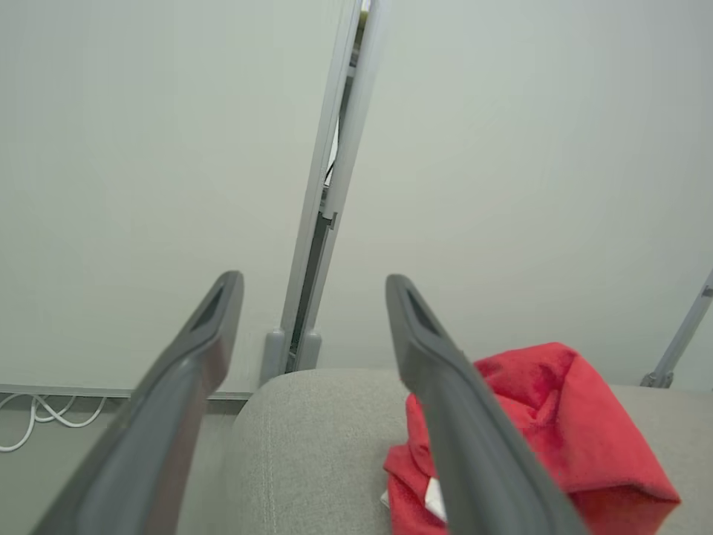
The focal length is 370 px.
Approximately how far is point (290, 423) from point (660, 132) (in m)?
1.000

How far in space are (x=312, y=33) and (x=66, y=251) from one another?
54.8 cm

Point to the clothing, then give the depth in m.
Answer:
(558, 423), 0.255 m

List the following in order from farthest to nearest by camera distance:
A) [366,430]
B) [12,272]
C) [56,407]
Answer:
[56,407] > [12,272] > [366,430]

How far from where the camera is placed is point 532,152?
2.521 ft

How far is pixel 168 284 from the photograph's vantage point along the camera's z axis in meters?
0.642

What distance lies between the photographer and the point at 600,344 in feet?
3.516

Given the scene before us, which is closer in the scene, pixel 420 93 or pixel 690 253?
pixel 420 93

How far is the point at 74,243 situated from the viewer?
1.851ft

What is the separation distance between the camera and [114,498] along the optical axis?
0.048 meters

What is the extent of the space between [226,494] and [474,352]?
722 millimetres

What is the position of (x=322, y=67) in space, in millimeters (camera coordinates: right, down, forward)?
(-56, -331, 590)

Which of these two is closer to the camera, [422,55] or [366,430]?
[366,430]

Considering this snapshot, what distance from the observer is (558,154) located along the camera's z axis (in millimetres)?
789

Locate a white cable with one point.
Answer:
(41, 414)

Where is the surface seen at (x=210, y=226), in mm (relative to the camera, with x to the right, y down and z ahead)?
(-262, -74, 627)

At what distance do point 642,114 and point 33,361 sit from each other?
133.8 cm

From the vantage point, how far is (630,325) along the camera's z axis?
1079mm

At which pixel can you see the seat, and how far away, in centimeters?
[305, 446], 34.8 centimeters

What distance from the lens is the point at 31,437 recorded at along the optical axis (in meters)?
0.613
